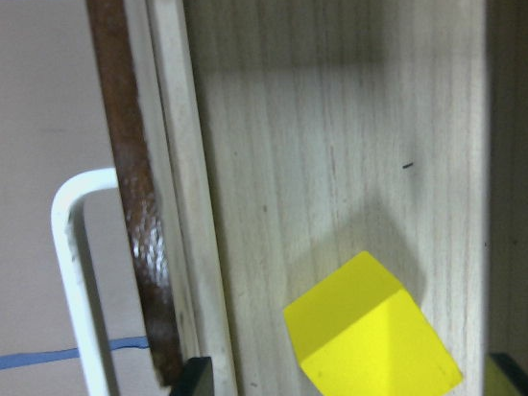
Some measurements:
**Report the depth value at the block. Measure in centimetres.**
~16.7 cm.

**What two moves in the plane at right angles to the fingers would put the TCP in line with the block in centimetres?**
Right: 0.9 cm and up: 0.5 cm.

